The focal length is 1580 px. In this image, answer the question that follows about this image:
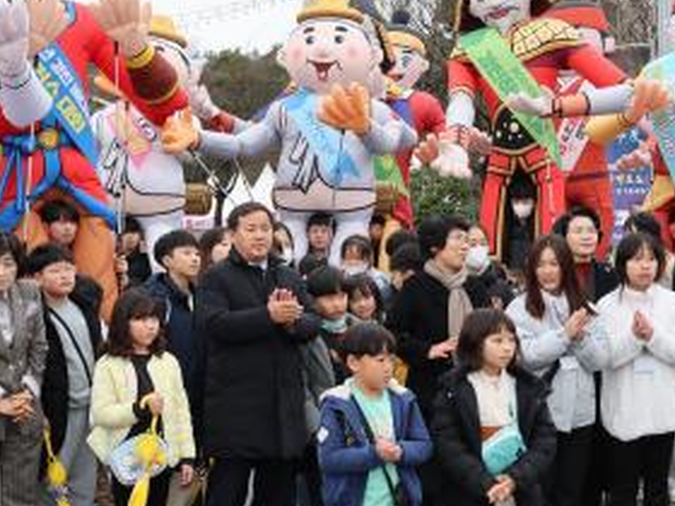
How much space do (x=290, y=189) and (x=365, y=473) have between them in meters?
4.72

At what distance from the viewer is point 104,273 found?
8.73 metres

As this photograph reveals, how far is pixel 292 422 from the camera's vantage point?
6.36 metres

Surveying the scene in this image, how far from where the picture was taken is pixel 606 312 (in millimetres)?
6967

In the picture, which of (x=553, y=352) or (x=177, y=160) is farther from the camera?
(x=177, y=160)

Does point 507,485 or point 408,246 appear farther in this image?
point 408,246

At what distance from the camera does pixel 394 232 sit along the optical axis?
998 centimetres

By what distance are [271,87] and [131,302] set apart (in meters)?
41.3

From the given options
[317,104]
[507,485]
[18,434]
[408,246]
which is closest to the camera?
[507,485]

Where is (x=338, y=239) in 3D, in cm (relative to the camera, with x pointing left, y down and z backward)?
(-1, -8, -983)

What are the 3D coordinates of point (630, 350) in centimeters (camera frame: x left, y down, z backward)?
(-126, 42, -687)

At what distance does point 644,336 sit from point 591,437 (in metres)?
0.56

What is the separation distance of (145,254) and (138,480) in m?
4.51

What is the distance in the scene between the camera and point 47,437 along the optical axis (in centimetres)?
662

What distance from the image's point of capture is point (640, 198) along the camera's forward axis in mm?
12090

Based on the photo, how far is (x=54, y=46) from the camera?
8.85 metres

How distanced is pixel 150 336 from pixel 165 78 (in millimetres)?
2699

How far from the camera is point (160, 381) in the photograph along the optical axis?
6.22 meters

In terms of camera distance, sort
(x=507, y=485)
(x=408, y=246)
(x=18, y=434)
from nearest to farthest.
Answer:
(x=507, y=485) < (x=18, y=434) < (x=408, y=246)

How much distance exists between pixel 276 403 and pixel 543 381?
107 cm

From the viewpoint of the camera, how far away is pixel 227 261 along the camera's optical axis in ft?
21.4

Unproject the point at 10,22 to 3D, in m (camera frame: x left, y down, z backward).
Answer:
(1.48, -1.05, -7.15)

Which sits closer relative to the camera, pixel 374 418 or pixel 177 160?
pixel 374 418
